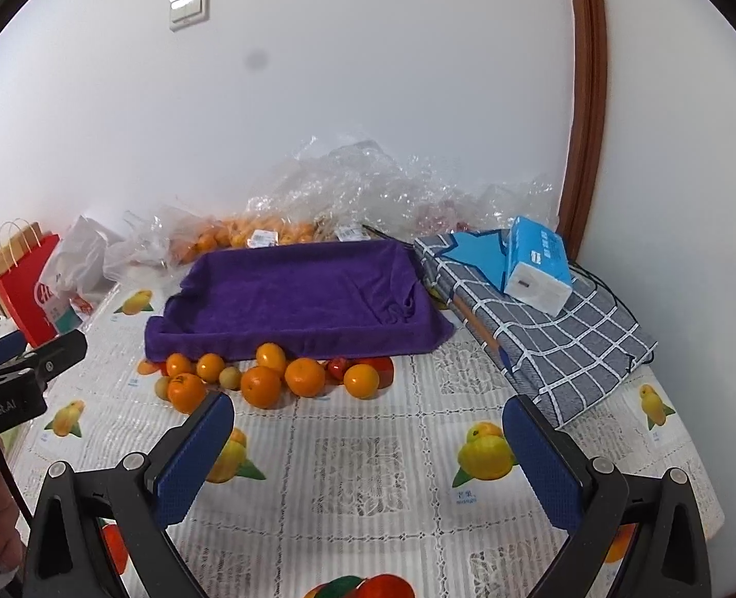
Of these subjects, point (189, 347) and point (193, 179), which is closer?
point (189, 347)

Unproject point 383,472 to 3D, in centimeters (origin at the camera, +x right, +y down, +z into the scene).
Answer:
(1.3, 14.7, 24.1)

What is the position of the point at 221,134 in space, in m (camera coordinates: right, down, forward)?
(-0.293, -0.330, 0.524)

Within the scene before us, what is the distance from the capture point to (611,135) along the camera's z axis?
1.423ft

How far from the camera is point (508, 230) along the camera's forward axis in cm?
52.0

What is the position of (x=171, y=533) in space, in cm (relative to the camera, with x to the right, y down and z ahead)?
(-16.8, 19.8, 17.4)

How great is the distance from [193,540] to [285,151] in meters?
0.616

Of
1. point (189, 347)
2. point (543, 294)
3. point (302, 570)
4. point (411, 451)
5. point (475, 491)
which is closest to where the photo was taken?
point (302, 570)

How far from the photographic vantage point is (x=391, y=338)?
34.2 centimetres

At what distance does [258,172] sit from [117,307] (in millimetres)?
374

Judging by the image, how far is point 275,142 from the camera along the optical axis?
544mm

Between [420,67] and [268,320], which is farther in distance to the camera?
[420,67]

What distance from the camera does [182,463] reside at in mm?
68

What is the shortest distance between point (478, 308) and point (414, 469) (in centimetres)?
19.3

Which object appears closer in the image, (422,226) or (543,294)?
(543,294)

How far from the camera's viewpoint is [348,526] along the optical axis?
20.0 centimetres

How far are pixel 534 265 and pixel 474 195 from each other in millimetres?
279

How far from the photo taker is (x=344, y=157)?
0.557 m

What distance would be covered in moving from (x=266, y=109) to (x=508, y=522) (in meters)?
0.696

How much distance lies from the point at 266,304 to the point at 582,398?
1.327ft

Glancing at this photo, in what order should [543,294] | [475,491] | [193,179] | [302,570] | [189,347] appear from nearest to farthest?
[302,570]
[475,491]
[189,347]
[543,294]
[193,179]

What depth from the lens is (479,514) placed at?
7.90 inches

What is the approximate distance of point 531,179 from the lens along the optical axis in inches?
23.08
